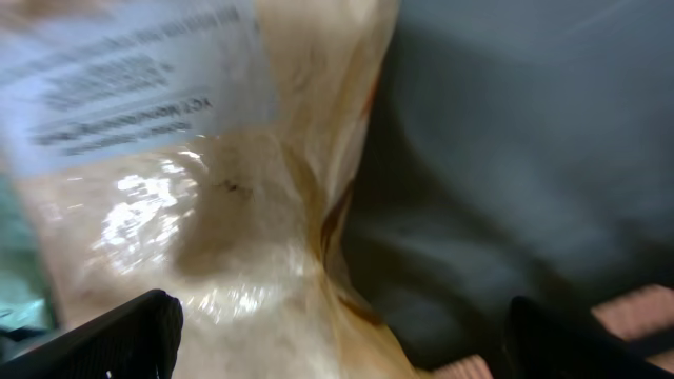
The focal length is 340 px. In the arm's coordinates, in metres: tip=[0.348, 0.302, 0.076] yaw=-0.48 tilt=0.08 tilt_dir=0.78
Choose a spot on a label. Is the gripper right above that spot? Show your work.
Label: at (132, 78)
Where the gripper would land: (333, 234)
Gap right in the image: about -0.068 m
Gap up in the image: about 0.058 m
Image right, in the arm's axes = (cos(yaw), sin(yaw)) = (cos(-0.48), sin(-0.48)) = (0.887, -0.462)
Image up, in the arm's axes = (-sin(yaw), cos(yaw)) = (0.462, 0.887)
Move = gap right * image right + gap up * image up = -0.068 * (0.887, -0.462) + 0.058 * (0.462, 0.887) = (-0.034, 0.083) m
Goal = tip + move = (0.348, 0.302) + (-0.034, 0.083) = (0.314, 0.385) m
Length of the move = sqrt((-0.034)^2 + 0.083^2) = 0.090 m
Lined up (within 0.02 m)? 0.090 >= 0.02, so no
